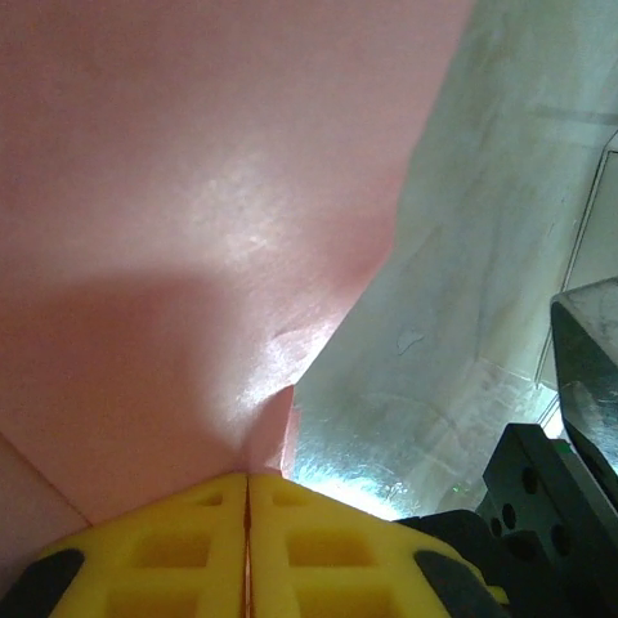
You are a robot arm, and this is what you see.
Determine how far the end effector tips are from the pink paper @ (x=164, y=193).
0.06m.
